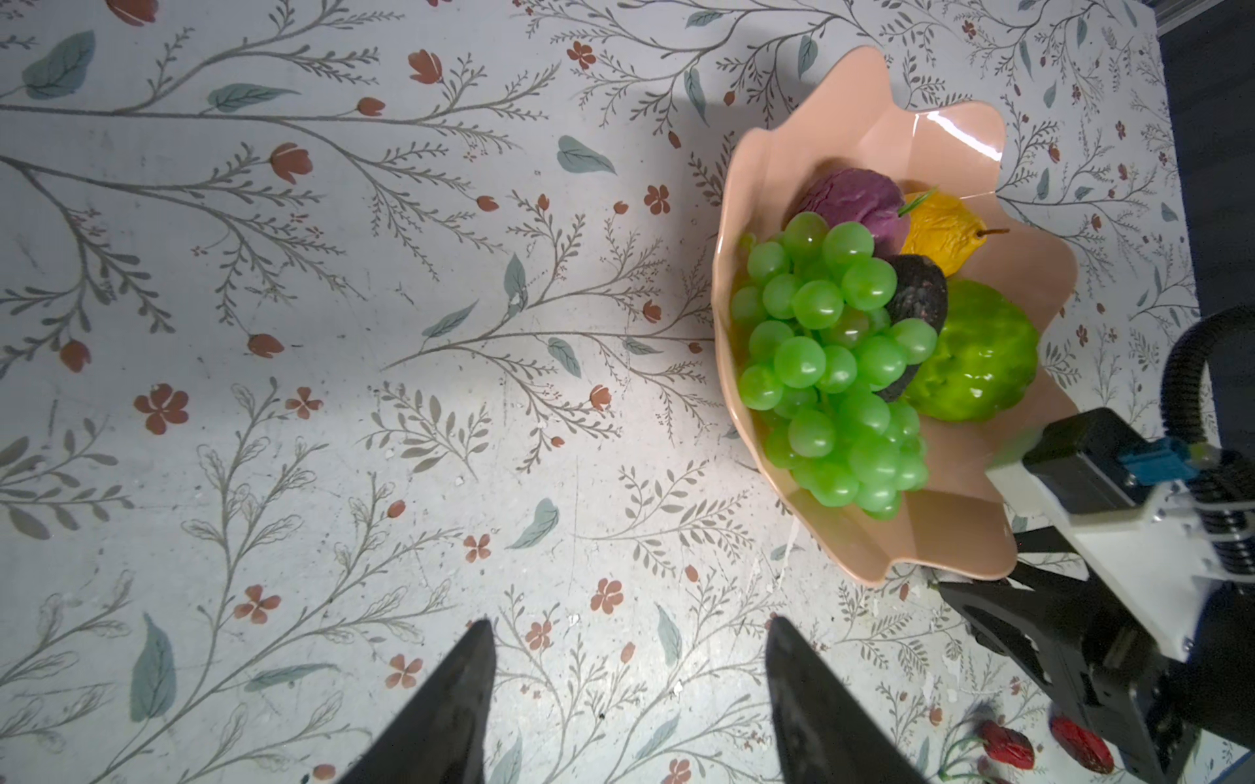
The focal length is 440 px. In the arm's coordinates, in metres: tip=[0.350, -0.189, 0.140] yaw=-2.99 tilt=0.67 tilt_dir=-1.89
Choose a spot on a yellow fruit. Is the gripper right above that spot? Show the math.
Yellow fruit: pixel (948, 230)
Going straight down, the gripper lands at: (534, 537)
Gap right in the image ≈ 0.203 m
Gap up in the image ≈ 0.146 m
Image right, in the arm's axes = (cos(yaw), sin(yaw)) = (cos(-2.99), sin(-2.99)) = (-0.989, -0.151)
Image up, in the arm's axes = (-sin(yaw), cos(yaw)) = (0.151, -0.989)
Move = gap right × image right + gap up × image up = 0.203 × (-0.989, -0.151) + 0.146 × (0.151, -0.989) = (-0.179, -0.175) m
New position = tip + move = (0.350, -0.189) + (-0.179, -0.175) = (0.171, -0.364) m
Length of the move = √((-0.179)² + (-0.175)²) = 0.250 m
Lined up (within 0.02 m)? 0.250 ≥ 0.02, so no
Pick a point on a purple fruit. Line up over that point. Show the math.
Purple fruit: pixel (852, 194)
Going straight down, the gripper lands at: (534, 537)
Gap right in the image ≈ 0.144 m
Gap up in the image ≈ 0.157 m
Image right, in the arm's axes = (cos(yaw), sin(yaw)) = (cos(-2.99), sin(-2.99)) = (-0.989, -0.151)
Image up, in the arm's axes = (-sin(yaw), cos(yaw)) = (0.151, -0.989)
Move = gap right × image right + gap up × image up = 0.144 × (-0.989, -0.151) + 0.157 × (0.151, -0.989) = (-0.119, -0.177) m
New position = tip + move = (0.350, -0.189) + (-0.119, -0.177) = (0.231, -0.366) m
Length of the move = √((-0.119)² + (-0.177)²) = 0.213 m
Already lined up (within 0.02 m)? 0.213 ≥ 0.02, so no
